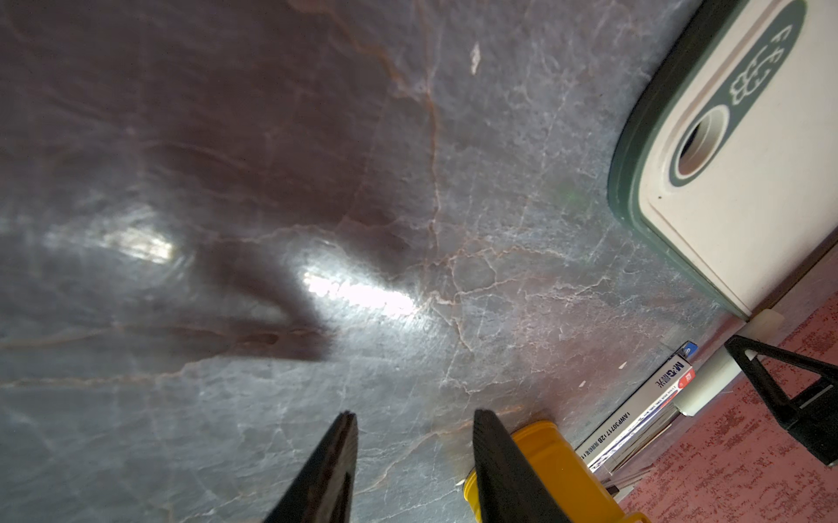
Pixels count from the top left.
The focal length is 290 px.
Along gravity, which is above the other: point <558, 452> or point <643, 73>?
point <558, 452>
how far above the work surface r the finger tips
about 1.1 in
